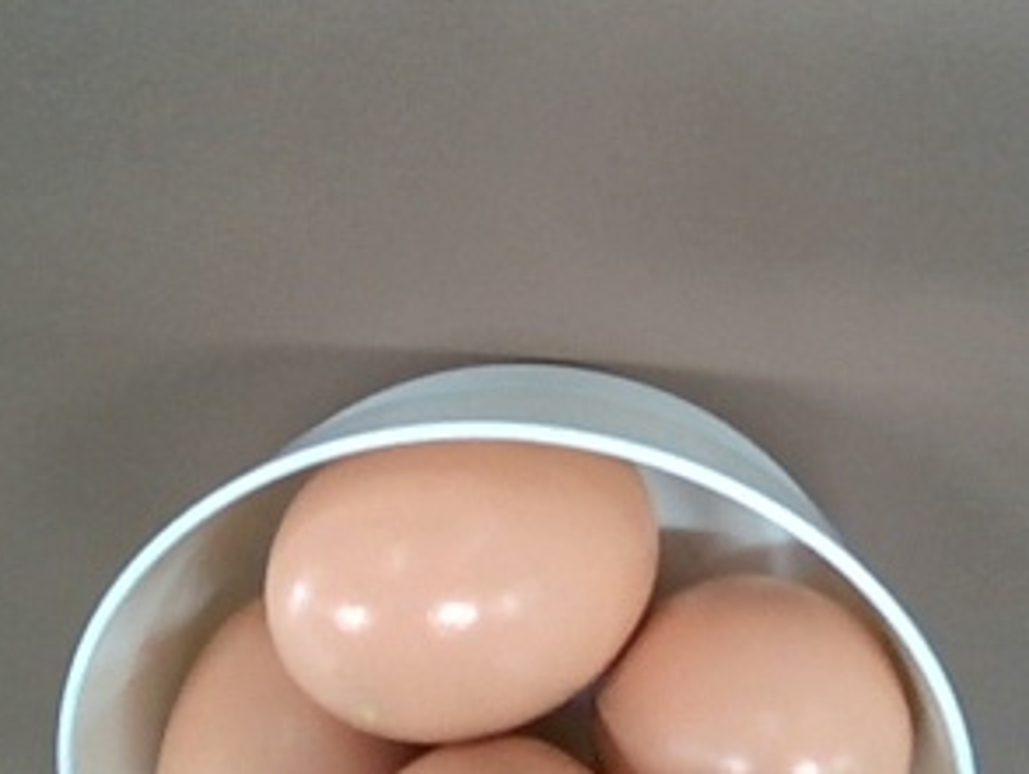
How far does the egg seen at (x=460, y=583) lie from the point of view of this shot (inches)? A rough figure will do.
Around 6in.
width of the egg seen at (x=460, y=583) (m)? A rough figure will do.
Just about 0.05m.
